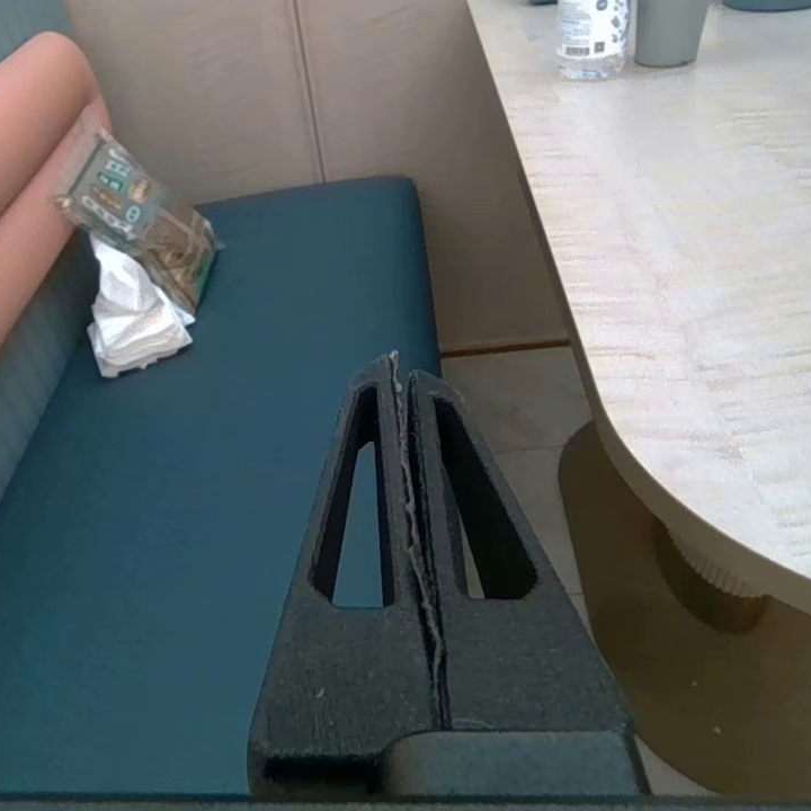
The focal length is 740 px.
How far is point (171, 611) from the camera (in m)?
0.685
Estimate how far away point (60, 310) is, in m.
1.026
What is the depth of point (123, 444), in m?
0.882
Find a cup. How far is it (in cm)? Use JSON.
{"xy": [666, 48], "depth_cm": 74.6}
